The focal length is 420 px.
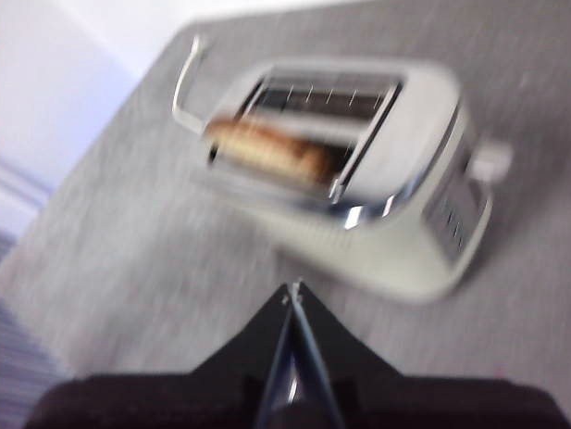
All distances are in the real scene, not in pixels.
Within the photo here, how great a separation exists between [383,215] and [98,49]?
139.0 cm

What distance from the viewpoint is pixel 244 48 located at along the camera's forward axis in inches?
33.30

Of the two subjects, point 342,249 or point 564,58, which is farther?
point 564,58

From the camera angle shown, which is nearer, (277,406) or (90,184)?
(277,406)

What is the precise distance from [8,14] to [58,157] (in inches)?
16.90

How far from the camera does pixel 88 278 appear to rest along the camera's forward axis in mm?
708

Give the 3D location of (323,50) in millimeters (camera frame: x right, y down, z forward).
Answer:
(64, -278, 706)

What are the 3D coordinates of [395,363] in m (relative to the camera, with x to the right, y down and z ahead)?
(0.104, 0.141, 0.395)

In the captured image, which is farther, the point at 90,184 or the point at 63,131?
the point at 63,131

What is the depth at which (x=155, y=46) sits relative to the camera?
1.24 m

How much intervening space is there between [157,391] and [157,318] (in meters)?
0.56

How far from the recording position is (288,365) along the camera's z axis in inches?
4.42

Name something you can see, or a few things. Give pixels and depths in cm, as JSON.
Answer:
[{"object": "toaster", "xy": [378, 178], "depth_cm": 28.4}]

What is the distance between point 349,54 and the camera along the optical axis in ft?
2.19

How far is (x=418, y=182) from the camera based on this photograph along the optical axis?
0.904ft

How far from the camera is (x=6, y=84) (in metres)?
1.22

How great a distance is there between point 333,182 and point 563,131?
0.937 ft

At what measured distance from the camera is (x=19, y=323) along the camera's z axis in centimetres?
74.2
